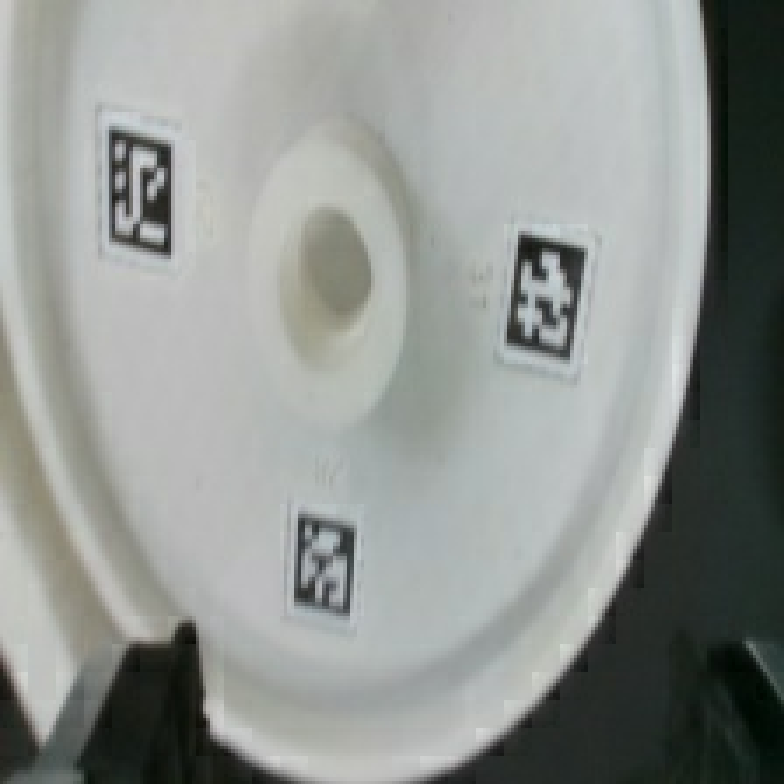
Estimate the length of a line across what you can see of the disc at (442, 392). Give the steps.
True span: about 20.4 cm
Opposite edges: (22, 392), (680, 392)
Span in the image = 680 - 22 = 658 px
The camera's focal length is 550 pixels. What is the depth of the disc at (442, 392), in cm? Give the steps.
Distance from the camera = focal length * true span / span in the image = 550 * 20.4 / 658 = 17.1 cm
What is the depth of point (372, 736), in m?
0.199
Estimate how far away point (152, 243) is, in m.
0.173
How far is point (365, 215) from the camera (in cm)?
15.4
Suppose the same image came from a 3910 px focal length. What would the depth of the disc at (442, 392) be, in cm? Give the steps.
Distance from the camera = focal length * true span / span in the image = 3910 * 20.4 / 658 = 121.2 cm
